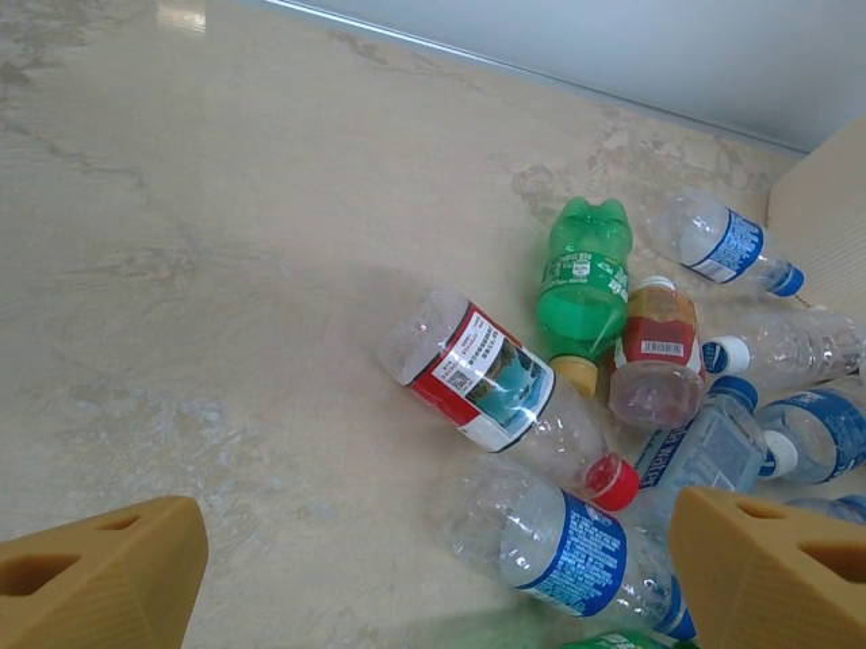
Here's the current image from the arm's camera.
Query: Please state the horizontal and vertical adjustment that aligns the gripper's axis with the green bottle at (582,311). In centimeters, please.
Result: 10.0 cm right / 7.6 cm down
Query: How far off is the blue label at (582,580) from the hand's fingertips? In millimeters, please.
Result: 206 mm
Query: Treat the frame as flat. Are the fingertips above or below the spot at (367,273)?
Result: below
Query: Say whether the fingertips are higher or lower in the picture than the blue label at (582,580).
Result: higher
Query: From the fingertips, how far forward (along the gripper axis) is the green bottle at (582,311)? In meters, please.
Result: 0.248 m
